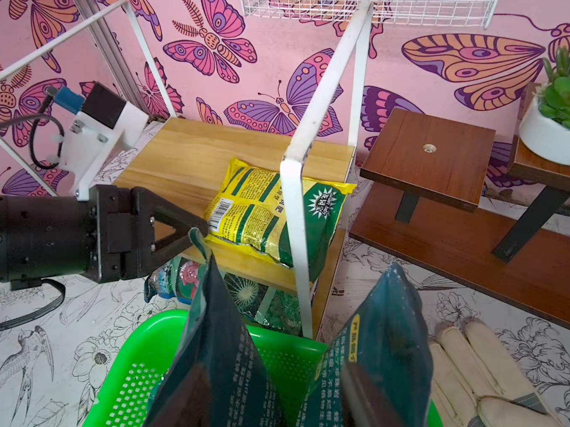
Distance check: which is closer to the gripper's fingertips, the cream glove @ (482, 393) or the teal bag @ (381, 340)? teal bag
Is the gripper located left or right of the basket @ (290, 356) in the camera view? left
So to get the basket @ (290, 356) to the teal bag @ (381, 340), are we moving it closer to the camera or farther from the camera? closer
